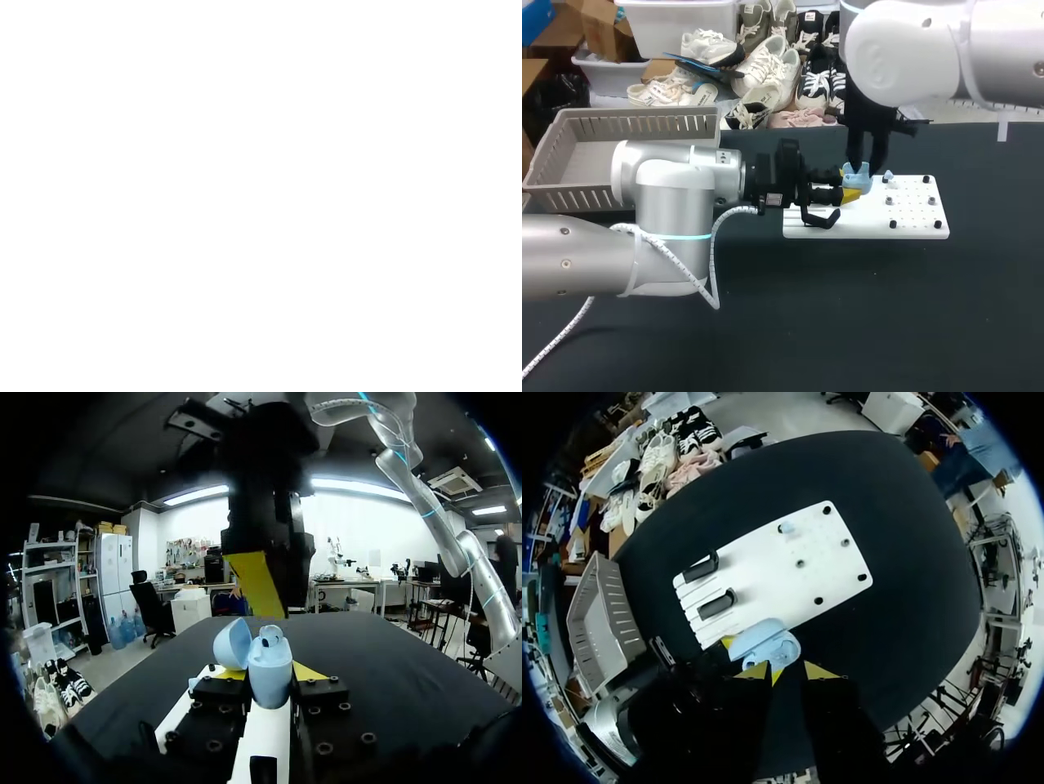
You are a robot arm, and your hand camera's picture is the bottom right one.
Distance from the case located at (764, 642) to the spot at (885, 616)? about 24 centimeters
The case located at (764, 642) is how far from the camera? about 12 centimeters
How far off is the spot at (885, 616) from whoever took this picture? about 27 centimeters
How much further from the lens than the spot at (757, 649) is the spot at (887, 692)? about 15 centimeters
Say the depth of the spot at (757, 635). about 11 centimeters
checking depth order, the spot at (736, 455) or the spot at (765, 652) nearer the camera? the spot at (765, 652)
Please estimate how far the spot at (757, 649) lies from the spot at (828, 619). about 16 centimeters
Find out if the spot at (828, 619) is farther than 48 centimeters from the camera no
